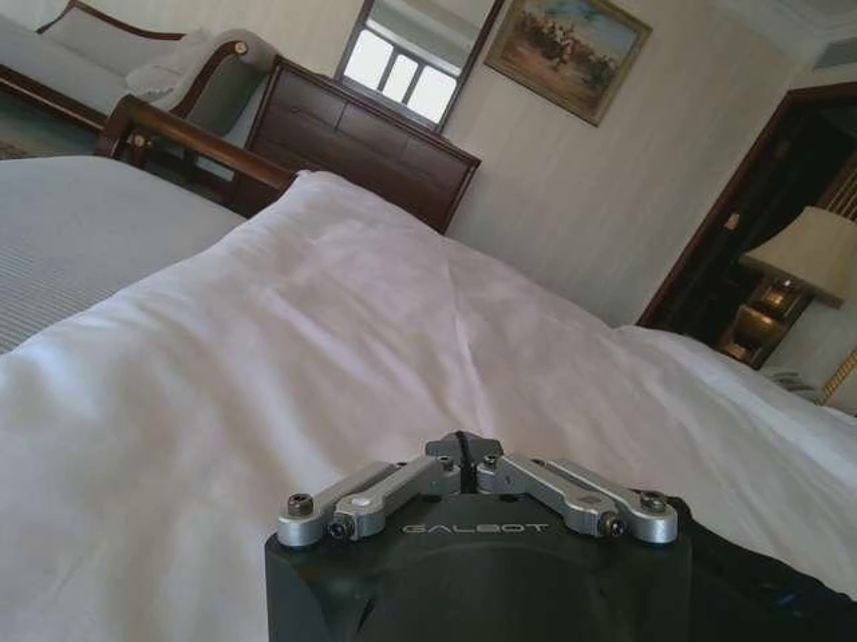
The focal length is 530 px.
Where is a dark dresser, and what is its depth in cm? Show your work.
Pixel: (362, 133)
Edge pixels: (264, 105), (464, 191)
Size in pixels = sqrt((464 - 264)^2 + (191 - 105)^2) = 218 px
True size: about 109.9 cm
Depth = focal length * true size / size in pixels = 530 * 109.9 / 218 = 267.2 cm
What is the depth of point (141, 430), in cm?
25.1
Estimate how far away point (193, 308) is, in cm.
39.1
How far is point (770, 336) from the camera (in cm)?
228.8
